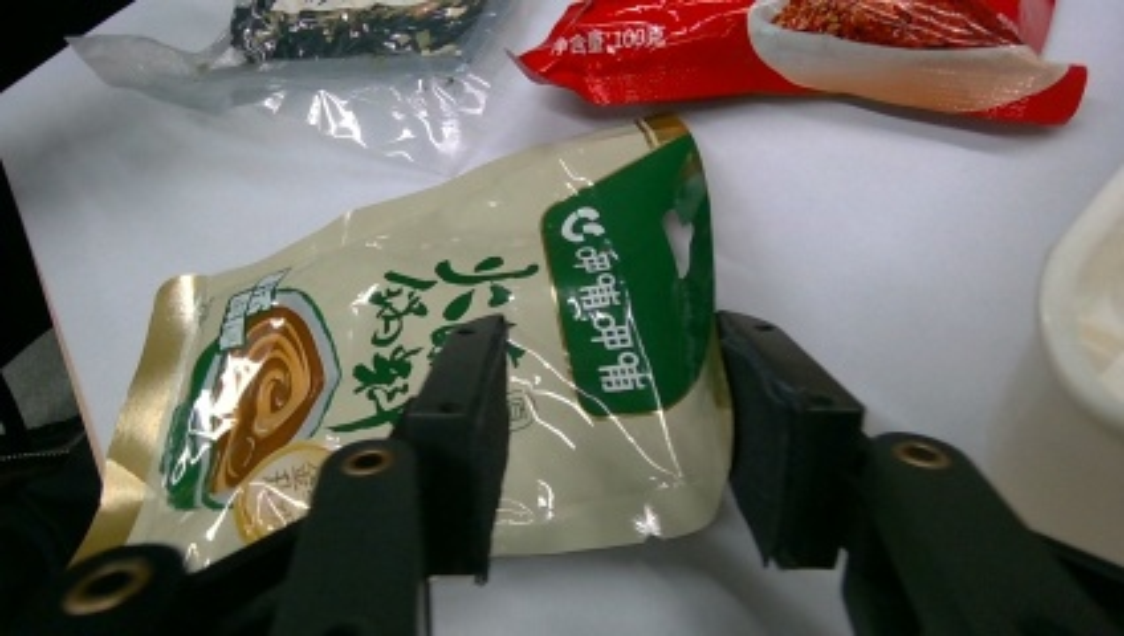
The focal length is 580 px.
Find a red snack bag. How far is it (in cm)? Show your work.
Location: (939, 56)
Opposite edges: (520, 62), (1048, 62)
Apparent size = 1048 − 520 = 528 px
True size ≈ 13.7 cm
Depth = focal length × true size ÷ apparent size = 580 × 13.7 ÷ 528 = 15.0 cm
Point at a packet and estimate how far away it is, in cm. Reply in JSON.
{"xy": [295, 340], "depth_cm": 15.8}
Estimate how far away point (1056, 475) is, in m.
0.10
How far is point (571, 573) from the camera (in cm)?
11.6
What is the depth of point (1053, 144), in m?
0.14
